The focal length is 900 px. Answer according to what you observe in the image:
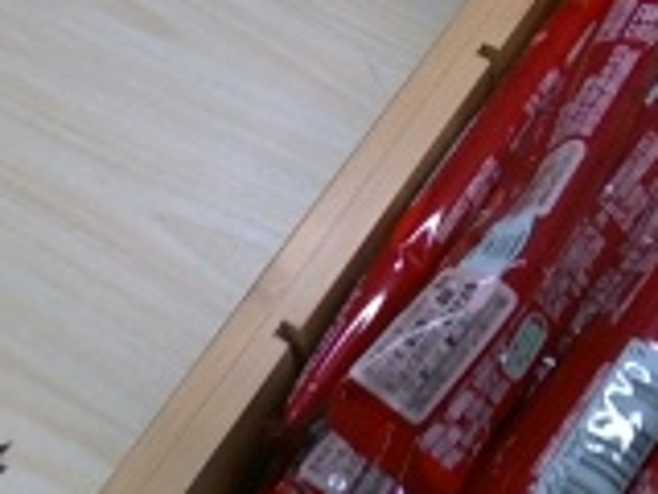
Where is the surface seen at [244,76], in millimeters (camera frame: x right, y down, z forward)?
(-26, -52, 272)

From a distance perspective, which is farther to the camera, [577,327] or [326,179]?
[326,179]

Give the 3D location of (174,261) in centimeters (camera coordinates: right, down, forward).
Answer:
(-4.3, 0.4, 24.4)

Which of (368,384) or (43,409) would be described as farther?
(43,409)

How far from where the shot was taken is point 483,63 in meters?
0.18

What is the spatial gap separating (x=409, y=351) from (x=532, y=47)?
68 millimetres

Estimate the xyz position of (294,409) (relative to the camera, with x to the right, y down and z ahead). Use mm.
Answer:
(-6, 28, 151)

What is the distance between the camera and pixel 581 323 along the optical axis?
0.16 meters

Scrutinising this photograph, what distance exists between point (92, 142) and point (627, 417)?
0.587ft

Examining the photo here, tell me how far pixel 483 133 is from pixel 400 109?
1.6 centimetres

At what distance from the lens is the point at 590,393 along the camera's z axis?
0.481ft

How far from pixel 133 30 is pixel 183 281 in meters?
0.09

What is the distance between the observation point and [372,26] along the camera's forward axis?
0.28 m

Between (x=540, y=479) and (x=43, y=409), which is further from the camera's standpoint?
(x=43, y=409)

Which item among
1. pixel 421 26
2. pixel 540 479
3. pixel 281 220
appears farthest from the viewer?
pixel 421 26

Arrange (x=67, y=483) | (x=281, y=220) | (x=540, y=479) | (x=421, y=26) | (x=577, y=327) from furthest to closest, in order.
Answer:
(x=421, y=26) → (x=281, y=220) → (x=67, y=483) → (x=577, y=327) → (x=540, y=479)

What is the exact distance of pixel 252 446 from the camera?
0.15m

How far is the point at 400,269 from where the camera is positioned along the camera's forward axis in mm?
156

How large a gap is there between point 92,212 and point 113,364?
48 millimetres

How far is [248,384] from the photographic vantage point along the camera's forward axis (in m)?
0.15

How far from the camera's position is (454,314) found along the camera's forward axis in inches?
5.98

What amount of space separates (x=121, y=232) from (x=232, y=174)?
0.04m

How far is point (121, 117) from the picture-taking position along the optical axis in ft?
0.88
